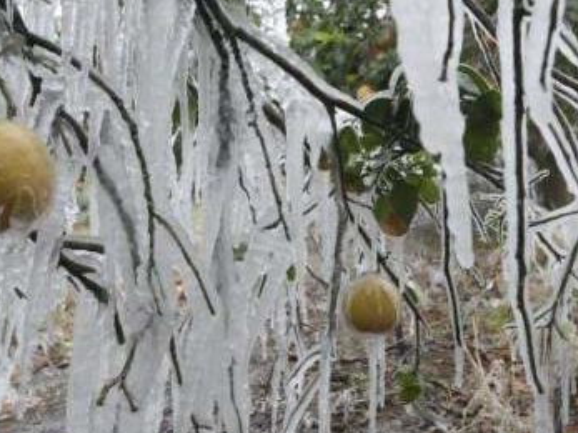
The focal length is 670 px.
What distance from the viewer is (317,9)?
219cm

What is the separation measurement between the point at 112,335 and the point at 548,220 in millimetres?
439

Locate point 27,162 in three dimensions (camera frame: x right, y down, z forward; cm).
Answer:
(-18, -4, 46)

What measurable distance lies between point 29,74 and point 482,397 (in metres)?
1.38

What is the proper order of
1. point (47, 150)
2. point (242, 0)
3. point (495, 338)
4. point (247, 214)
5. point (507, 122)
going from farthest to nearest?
point (495, 338), point (247, 214), point (242, 0), point (47, 150), point (507, 122)

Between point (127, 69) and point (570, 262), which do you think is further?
point (570, 262)

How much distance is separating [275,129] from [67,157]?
23cm

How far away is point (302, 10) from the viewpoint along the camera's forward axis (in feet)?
7.30

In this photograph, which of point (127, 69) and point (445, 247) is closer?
point (127, 69)

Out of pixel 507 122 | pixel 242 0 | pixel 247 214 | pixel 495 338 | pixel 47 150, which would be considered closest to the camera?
pixel 507 122

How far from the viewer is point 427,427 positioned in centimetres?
171

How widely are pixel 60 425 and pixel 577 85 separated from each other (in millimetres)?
1687

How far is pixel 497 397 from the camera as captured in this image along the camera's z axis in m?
1.61

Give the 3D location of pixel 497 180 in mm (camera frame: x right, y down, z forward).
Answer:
(198, -33, 641)

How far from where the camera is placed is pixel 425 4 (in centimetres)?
31

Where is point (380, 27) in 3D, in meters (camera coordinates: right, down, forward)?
(0.27, -0.55, 2.01)

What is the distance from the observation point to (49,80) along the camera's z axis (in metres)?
0.55

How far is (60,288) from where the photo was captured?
834 mm

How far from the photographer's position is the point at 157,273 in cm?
55

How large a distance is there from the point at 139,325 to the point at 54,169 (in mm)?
152

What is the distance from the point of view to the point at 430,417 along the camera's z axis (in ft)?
5.64

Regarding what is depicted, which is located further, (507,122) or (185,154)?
(185,154)

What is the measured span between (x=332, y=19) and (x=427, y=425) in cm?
122
